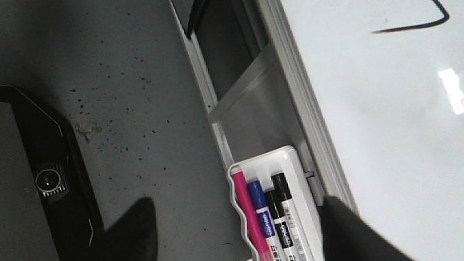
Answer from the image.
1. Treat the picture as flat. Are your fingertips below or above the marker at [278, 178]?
below
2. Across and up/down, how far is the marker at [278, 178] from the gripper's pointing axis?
44 millimetres to the right, 155 millimetres down
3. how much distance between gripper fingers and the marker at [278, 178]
343 millimetres
